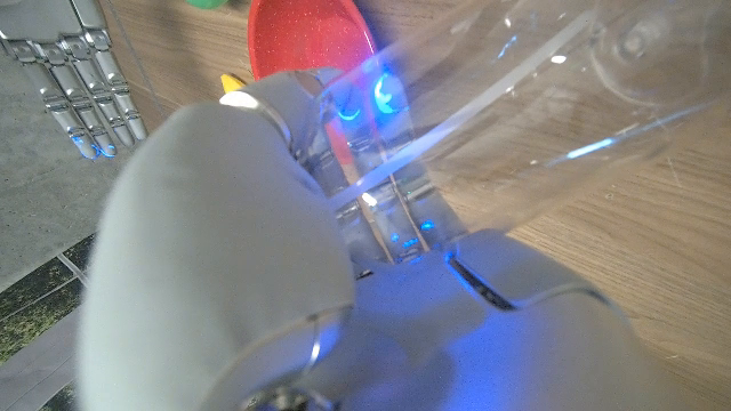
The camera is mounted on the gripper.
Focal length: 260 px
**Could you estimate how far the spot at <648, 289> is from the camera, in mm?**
230 millimetres

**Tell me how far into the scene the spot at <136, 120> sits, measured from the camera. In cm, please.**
32.7 centimetres

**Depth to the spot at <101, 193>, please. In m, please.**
0.783 metres

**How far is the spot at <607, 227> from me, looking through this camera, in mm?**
224 millimetres

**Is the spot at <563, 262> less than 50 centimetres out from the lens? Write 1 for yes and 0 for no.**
1

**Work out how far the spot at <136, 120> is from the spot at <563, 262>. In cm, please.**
52.0 centimetres

